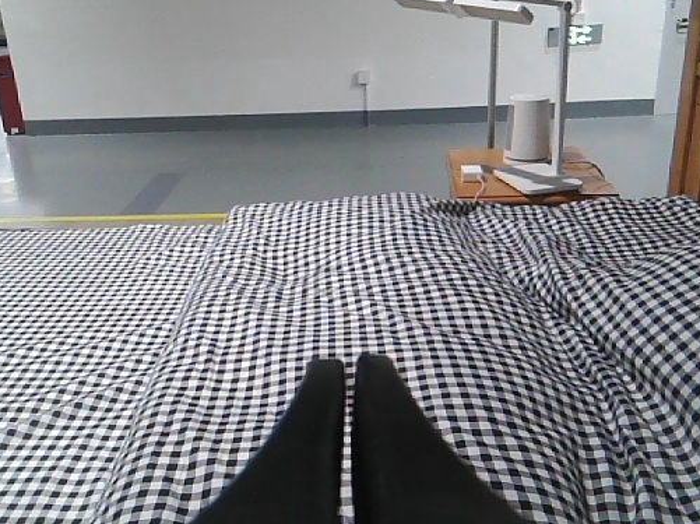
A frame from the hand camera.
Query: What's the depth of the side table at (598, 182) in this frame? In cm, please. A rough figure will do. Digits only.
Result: 165
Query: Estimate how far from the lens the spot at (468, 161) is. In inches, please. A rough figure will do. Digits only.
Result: 74
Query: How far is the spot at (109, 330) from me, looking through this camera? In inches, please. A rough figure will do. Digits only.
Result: 45
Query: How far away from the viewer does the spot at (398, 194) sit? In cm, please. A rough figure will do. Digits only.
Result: 140
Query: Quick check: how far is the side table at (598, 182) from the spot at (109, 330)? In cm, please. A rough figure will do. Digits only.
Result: 115
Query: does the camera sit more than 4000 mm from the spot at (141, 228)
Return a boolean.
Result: false
